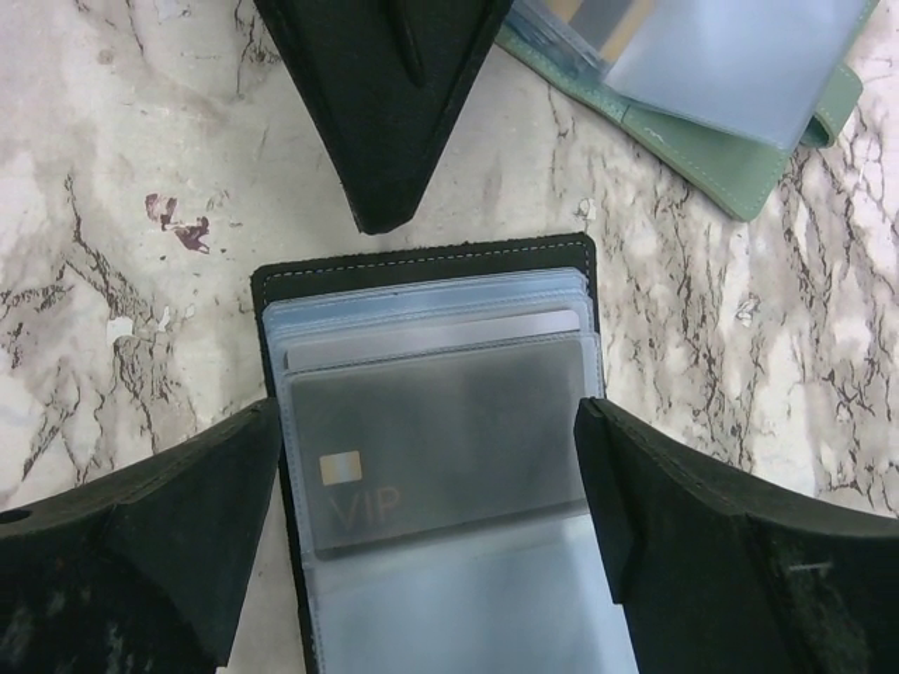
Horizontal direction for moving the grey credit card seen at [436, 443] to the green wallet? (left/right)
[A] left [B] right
[B]
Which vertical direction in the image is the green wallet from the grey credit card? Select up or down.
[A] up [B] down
[A]
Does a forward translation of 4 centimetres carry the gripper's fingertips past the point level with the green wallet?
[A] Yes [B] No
[B]
